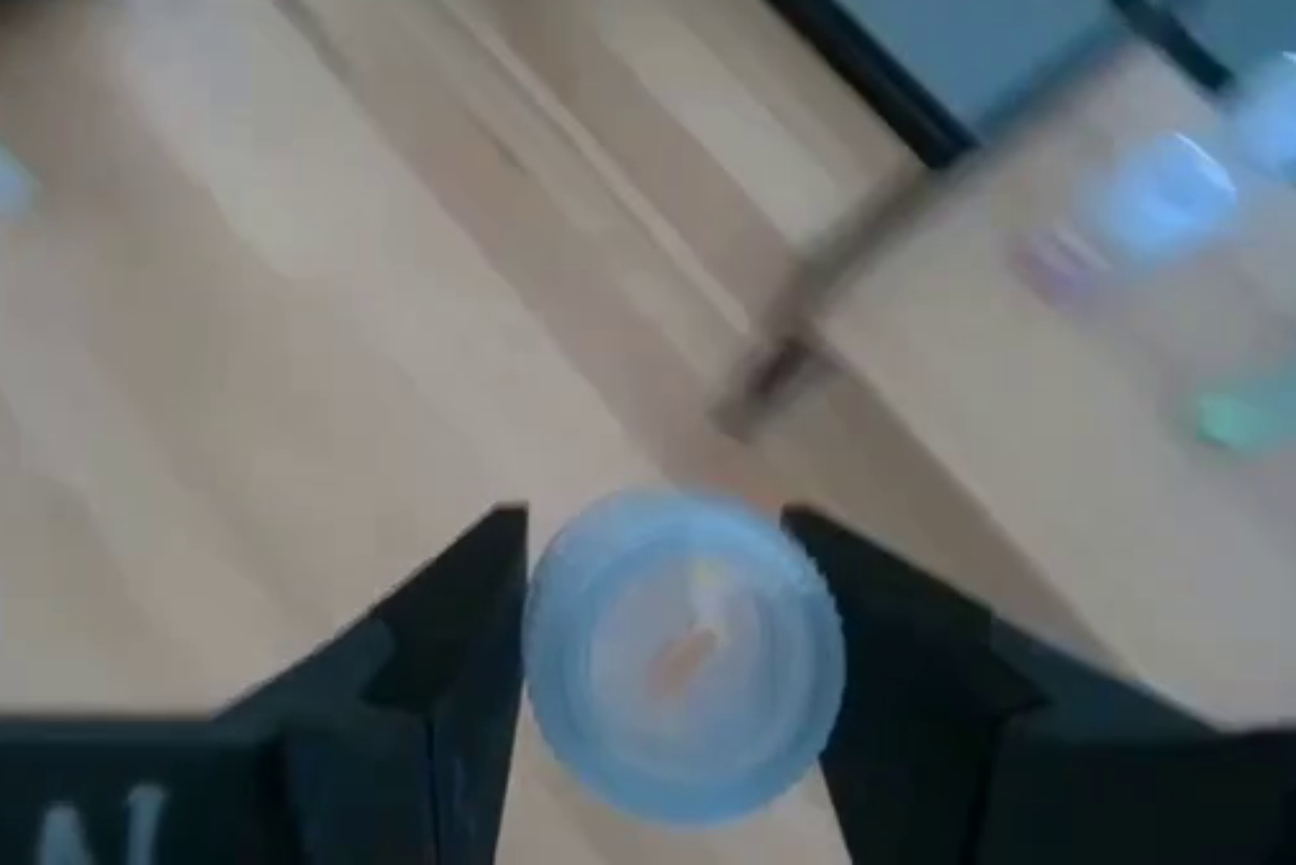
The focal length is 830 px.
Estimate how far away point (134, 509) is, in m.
0.408
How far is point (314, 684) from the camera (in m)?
0.060
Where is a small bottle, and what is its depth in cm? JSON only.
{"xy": [1158, 206], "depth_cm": 25.2}
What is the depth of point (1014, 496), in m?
0.284
